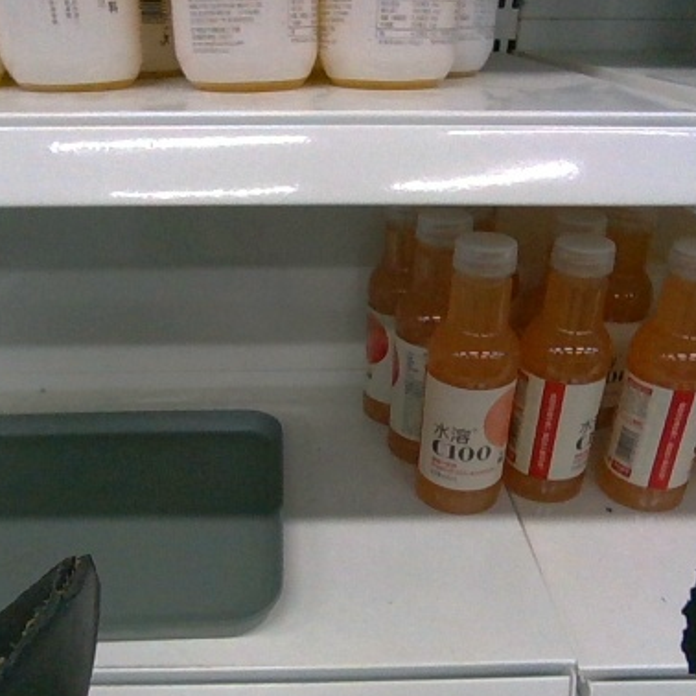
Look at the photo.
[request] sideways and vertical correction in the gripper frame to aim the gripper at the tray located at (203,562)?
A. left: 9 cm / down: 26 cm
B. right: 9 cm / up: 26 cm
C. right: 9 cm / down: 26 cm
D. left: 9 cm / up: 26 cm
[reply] A. left: 9 cm / down: 26 cm
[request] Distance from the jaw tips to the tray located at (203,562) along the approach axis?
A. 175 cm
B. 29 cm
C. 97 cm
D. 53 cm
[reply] B. 29 cm
